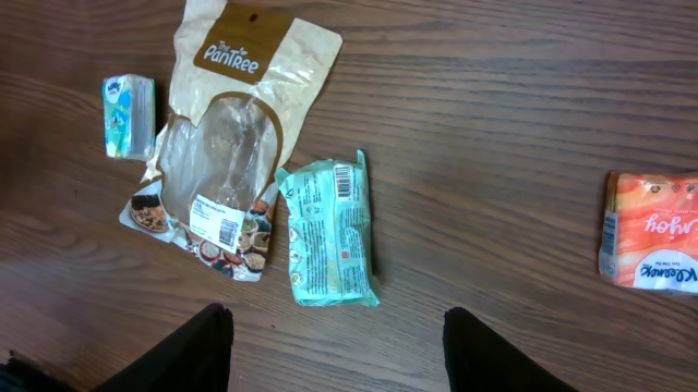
gripper centering move for the small Kleenex pack at (129, 114) (cm; count right and up as positive)	-19.3, 0.7
fingertip distance (the Pantree pouch) (cm)	23.3
fingertip-to-mint-green snack packet lateral offset (cm; positive means right)	-1.4
depth reading for the orange tissue pack at (651, 247) (cm)	22.1
the orange tissue pack at (651, 247) left-right relation to gripper	right
remaining stroke from the jaw tips to the small Kleenex pack at (129, 114) (cm)	23.8
